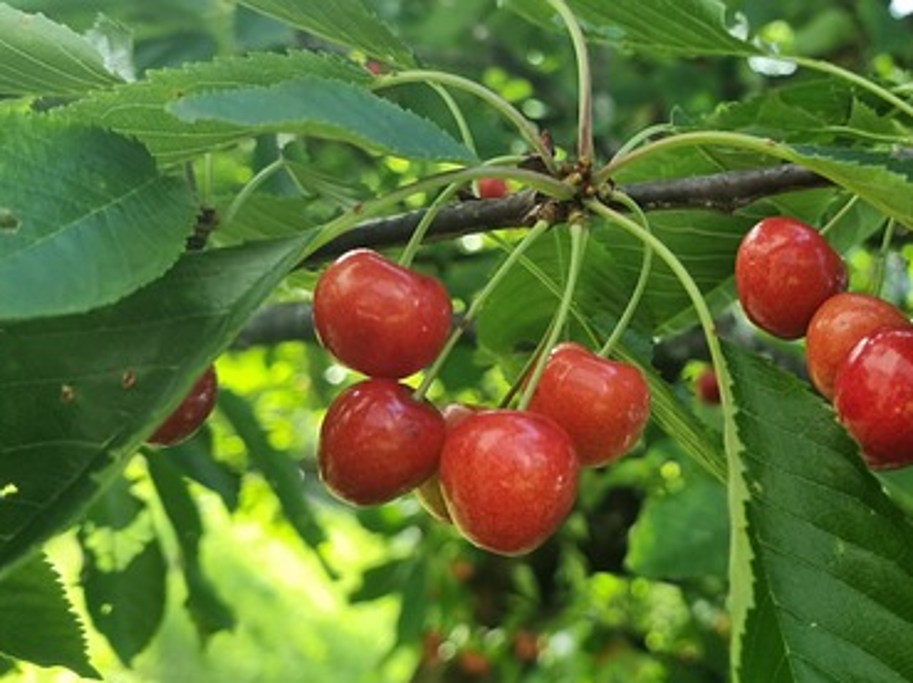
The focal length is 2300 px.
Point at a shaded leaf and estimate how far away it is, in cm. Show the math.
Position in the image: (189, 80)
Endpoints: (58, 115), (364, 70)
Size in pixels = sqrt((364 - 58)^2 + (115 - 70)^2) = 309 px
Real size: about 4.1 cm
Distance from the camera = focal length * real size / size in pixels = 2300 * 4.1 / 309 = 30.5 cm
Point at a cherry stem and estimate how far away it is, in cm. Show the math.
Position in the image: (560, 310)
Endpoints: (523, 409), (582, 221)
Size in pixels = sqrt((582 - 523)^2 + (409 - 221)^2) = 197 px
Real size: about 2.9 cm
Distance from the camera = focal length * real size / size in pixels = 2300 * 2.9 / 197 = 33.9 cm
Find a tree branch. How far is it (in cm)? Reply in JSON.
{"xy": [797, 179], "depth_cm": 35.3}
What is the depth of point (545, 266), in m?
0.391
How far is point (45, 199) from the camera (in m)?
0.278
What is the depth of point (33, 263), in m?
0.268
